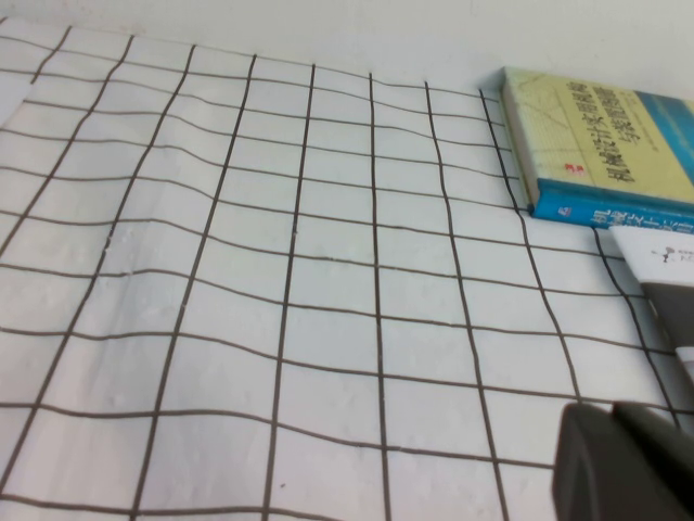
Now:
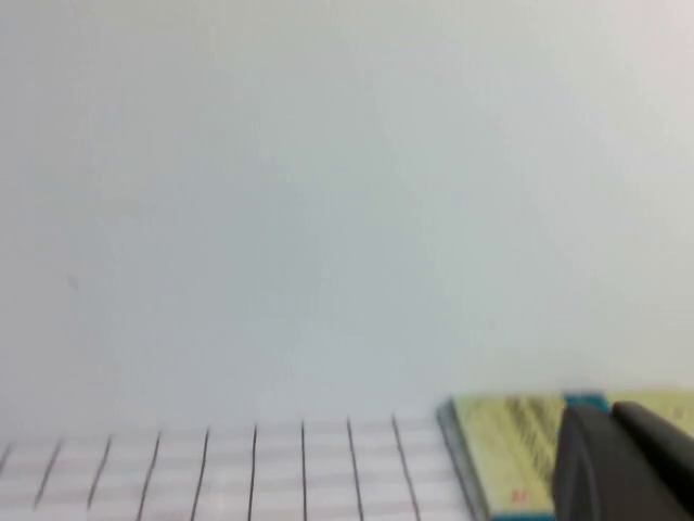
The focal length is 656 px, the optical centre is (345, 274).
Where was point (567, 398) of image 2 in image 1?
[640, 98]
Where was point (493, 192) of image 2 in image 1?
out of view
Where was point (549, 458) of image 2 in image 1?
[614, 143]
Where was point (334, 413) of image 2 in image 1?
[355, 60]
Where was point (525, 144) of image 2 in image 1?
out of view
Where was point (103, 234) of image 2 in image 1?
out of view
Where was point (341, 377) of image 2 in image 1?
[373, 8]
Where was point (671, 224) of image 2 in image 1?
out of view
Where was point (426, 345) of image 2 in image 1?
out of view
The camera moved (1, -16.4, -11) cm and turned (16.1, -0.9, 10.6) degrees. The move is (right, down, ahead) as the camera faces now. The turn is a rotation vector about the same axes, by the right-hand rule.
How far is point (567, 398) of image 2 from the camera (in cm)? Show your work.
Same point in image 1: (640, 98)
Lens distortion: small
Corrected for the turn = (640, 98) rotated by (-16.1, 0.9, -10.6) degrees = (619, 235)
Parallax in y = 235 − 398 = -163 px
Pixels from centre = 235 − 274 = -39 px
Depth = (focal length × move down − pixels from centre × move ahead) ÷ parallax = (656 × (-16.4) − (-39) × (-11)) ÷ (-163) = (-10758.4 − 429) ÷ (-163) = -11187.4 ÷ (-163) = 68.6 cm
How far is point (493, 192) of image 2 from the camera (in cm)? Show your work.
Same point in image 1: out of view, so can't triangulate
Depth ≈ 59.9 cm
